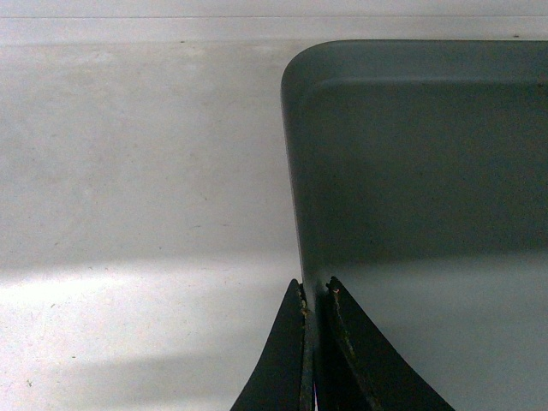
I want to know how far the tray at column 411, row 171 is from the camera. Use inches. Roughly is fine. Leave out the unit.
5

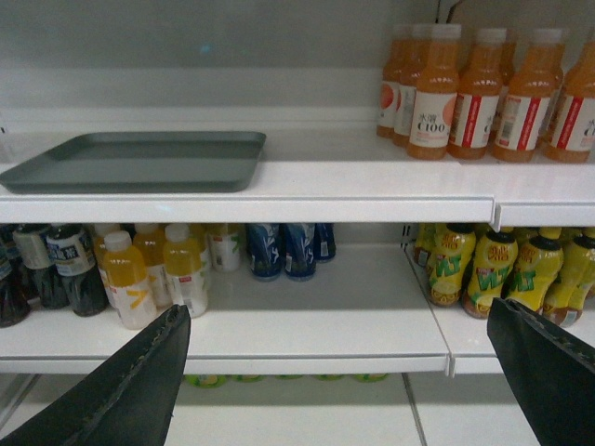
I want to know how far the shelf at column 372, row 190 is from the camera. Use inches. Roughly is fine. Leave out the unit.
20

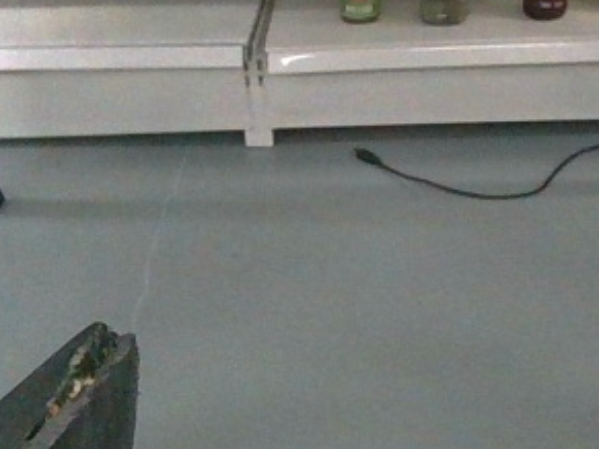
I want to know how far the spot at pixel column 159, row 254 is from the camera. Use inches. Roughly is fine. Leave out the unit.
42

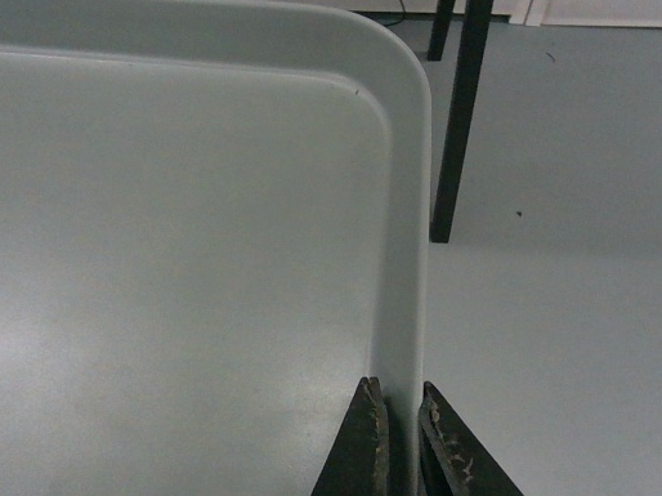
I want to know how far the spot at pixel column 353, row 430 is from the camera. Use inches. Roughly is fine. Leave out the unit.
3

